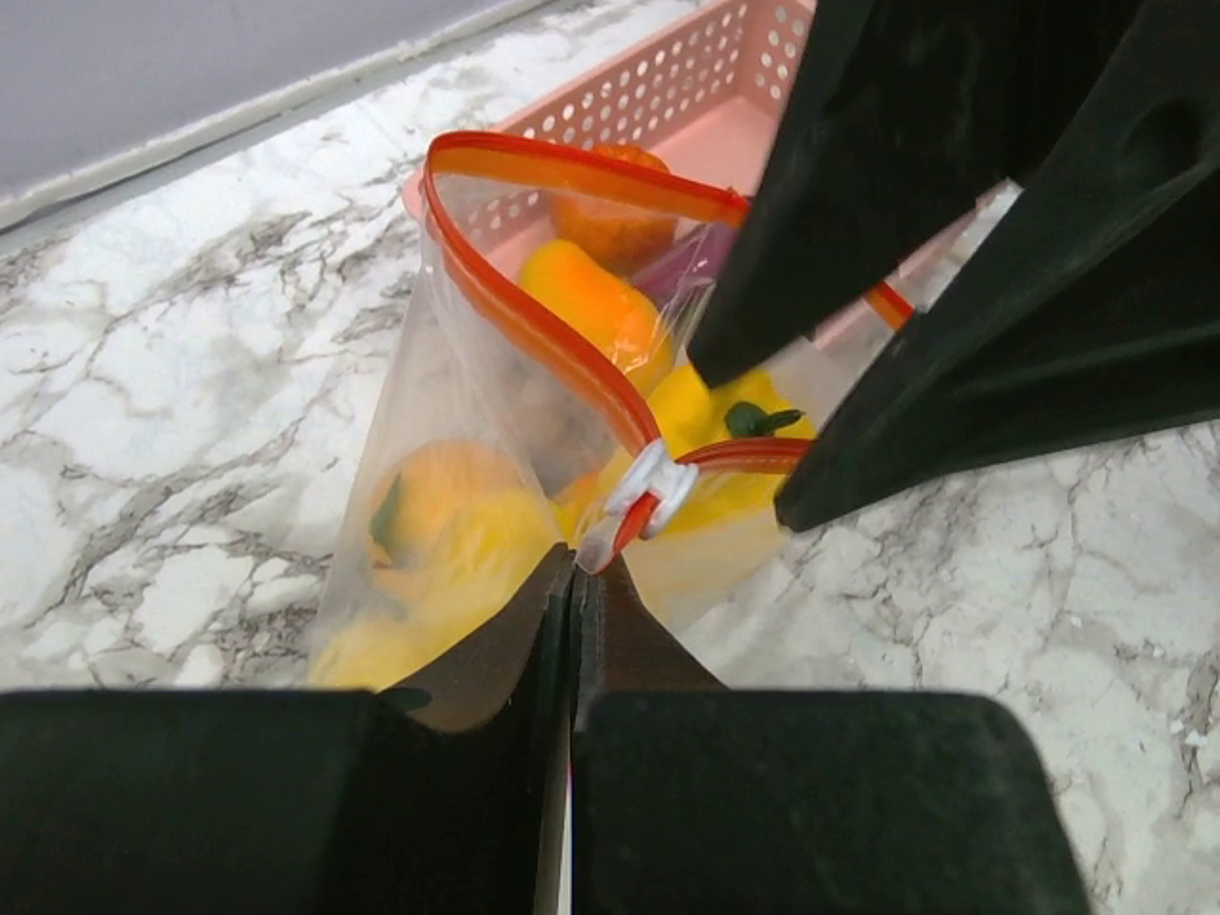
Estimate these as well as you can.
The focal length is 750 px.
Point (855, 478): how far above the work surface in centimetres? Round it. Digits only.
27

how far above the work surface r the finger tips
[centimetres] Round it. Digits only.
23

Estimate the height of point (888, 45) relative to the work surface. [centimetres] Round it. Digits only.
30

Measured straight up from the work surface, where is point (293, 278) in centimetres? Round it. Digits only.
0

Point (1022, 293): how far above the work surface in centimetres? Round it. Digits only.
30

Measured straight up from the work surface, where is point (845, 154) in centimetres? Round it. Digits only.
28

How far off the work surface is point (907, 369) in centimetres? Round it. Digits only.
28

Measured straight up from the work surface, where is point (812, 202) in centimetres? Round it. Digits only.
27

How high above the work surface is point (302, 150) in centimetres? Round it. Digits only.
0

